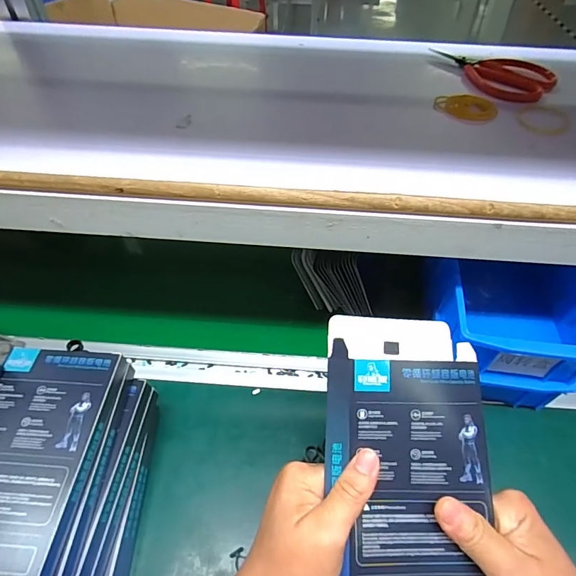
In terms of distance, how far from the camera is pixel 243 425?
16.15 inches

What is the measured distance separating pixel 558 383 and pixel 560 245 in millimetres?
145

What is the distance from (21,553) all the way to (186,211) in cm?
24.8

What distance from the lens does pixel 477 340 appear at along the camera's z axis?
0.336m

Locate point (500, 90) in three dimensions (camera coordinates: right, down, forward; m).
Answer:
(0.216, -0.201, 0.400)

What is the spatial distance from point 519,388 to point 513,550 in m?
0.179

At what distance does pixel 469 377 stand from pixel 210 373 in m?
0.280

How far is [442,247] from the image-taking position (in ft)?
1.033

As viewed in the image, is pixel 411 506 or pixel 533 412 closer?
pixel 411 506

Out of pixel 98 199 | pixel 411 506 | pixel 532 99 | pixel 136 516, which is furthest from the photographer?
pixel 532 99

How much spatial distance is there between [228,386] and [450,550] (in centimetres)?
25.8

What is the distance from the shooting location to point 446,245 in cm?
31.4

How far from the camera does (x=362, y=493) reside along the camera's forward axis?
240 millimetres

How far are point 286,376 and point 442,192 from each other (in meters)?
0.274

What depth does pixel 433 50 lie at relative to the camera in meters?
0.448

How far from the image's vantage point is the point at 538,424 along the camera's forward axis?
413mm

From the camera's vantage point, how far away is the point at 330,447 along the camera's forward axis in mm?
262

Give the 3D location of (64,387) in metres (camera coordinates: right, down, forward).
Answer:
(-0.177, 0.079, 0.321)

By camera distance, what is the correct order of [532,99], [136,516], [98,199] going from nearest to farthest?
[98,199] < [136,516] < [532,99]

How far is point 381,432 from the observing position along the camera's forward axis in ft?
0.854

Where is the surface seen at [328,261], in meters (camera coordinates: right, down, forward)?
(0.044, -0.029, 0.430)

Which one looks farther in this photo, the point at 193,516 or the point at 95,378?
the point at 193,516

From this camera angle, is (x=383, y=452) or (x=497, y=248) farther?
(x=497, y=248)
